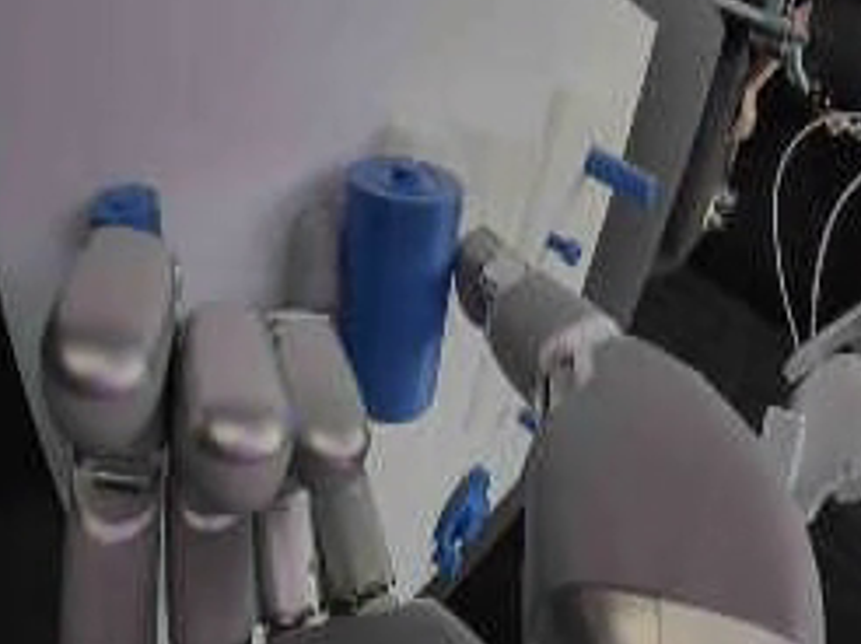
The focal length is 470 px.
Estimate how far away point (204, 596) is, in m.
0.082
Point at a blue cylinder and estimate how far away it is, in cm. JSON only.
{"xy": [397, 215], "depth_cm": 12.7}
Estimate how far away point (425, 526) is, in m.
0.323
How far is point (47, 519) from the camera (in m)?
0.108
